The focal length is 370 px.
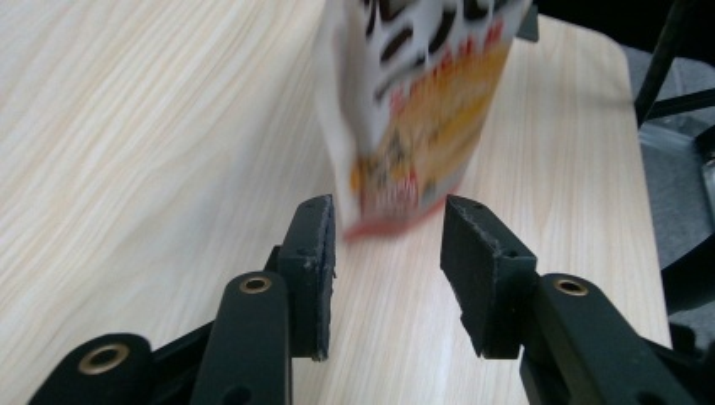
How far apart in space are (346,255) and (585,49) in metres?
0.254

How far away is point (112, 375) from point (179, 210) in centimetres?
13.2

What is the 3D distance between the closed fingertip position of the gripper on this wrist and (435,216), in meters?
0.082

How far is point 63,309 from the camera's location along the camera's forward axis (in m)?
0.145

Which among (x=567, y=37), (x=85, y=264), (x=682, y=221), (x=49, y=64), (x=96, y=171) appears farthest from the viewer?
(x=682, y=221)

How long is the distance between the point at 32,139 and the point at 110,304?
99 millimetres

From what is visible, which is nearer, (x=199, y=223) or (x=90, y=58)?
(x=199, y=223)

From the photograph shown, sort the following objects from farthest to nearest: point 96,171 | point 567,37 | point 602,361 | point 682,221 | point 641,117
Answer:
point 682,221, point 567,37, point 641,117, point 96,171, point 602,361

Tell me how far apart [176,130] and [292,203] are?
75 mm

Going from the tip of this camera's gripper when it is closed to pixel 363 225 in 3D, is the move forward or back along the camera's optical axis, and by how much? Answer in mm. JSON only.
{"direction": "forward", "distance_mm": 56}

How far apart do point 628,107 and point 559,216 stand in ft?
0.397

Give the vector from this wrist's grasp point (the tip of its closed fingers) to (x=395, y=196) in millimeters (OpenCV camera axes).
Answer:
(6, -10, 41)

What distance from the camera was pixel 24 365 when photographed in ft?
0.442

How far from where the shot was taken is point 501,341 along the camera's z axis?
0.257ft

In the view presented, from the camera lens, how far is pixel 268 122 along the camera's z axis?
0.669 ft

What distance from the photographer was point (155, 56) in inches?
8.50

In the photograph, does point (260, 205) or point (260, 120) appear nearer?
point (260, 205)

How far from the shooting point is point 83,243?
0.159m

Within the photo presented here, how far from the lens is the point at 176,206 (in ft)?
0.567

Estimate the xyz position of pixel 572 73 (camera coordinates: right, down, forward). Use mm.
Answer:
(155, -94, 263)

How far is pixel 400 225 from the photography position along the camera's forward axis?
0.171m

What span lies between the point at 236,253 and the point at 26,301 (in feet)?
0.268

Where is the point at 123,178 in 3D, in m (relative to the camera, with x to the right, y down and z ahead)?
(-0.113, -0.012, 0.176)

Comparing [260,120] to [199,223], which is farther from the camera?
[260,120]

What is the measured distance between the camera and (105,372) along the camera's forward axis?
5.2cm

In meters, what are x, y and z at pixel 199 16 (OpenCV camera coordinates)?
(-0.103, -0.122, 0.238)

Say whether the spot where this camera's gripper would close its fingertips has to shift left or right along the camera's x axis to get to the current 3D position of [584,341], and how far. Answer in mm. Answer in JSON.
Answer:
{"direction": "right", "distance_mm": 25}
